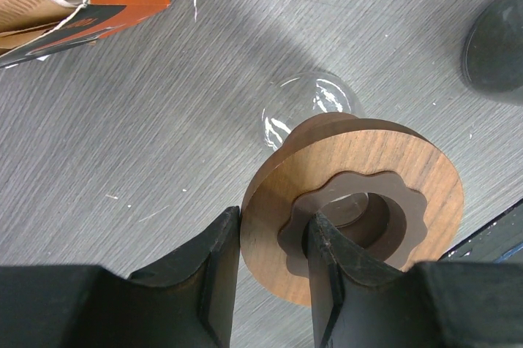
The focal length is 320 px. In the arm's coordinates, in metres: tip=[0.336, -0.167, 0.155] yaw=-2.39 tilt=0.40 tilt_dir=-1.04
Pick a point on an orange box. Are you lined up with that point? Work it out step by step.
Orange box: at (77, 19)
Going straight down, the gripper lands at: (271, 212)
Gap right in the image: about -0.069 m
Gap up in the image: about 0.083 m
Image right, in the arm's axes = (cos(yaw), sin(yaw)) = (cos(-2.39), sin(-2.39)) = (-0.731, -0.683)
Image up, in the arm's axes = (-sin(yaw), cos(yaw)) = (0.683, -0.731)
Move = gap right * image right + gap up * image up = -0.069 * (-0.731, -0.683) + 0.083 * (0.683, -0.731) = (0.107, -0.014) m
Goal = tip + move = (0.336, -0.167) + (0.107, -0.014) = (0.443, -0.181) m
Distance to move = sqrt(0.107^2 + (-0.014)^2) = 0.108 m
Lined up (within 0.02 m)? 0.108 >= 0.02, so no
